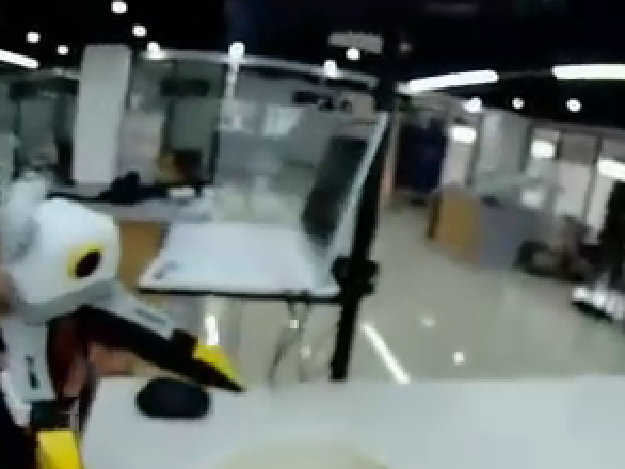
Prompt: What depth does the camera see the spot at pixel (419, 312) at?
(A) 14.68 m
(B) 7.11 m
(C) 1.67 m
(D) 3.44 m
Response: (D)

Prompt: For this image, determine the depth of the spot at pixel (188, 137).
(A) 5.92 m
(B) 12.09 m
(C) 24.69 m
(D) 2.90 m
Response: (A)

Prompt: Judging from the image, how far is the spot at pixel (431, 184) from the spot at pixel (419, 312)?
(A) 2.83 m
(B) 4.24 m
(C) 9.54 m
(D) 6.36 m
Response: (A)

